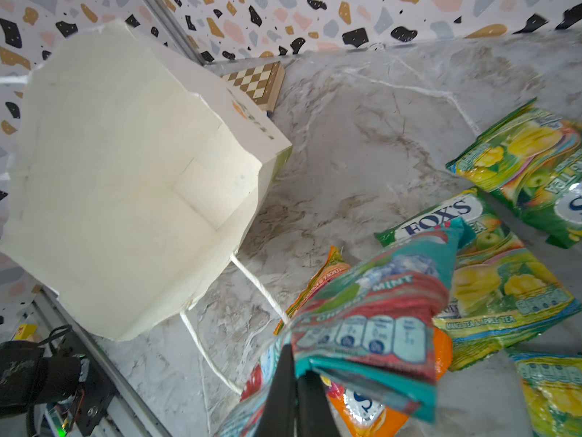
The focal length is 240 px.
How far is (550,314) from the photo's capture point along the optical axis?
0.219 meters

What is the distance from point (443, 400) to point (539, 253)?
178 mm

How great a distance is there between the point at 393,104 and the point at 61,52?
0.422 m

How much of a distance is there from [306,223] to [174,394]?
307 millimetres

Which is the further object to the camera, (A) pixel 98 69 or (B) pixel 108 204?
(B) pixel 108 204

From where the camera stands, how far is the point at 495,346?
0.235m

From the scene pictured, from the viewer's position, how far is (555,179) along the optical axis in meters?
0.248

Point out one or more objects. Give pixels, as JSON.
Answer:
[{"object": "teal packet", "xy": [375, 302]}]

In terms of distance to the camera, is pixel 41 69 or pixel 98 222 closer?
pixel 41 69

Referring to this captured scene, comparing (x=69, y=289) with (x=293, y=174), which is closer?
(x=69, y=289)

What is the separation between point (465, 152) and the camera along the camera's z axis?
30.7cm

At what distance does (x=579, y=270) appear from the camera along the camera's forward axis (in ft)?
0.782

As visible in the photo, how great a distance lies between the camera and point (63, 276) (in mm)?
206

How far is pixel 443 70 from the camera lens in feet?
1.322

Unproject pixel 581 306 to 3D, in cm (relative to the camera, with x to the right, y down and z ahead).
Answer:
(25.9, 7.3, 21.2)

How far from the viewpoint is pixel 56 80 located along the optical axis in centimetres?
16.1

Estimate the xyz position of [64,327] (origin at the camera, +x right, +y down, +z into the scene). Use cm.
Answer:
(-44.9, 20.3, 49.6)

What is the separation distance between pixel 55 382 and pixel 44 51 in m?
0.624
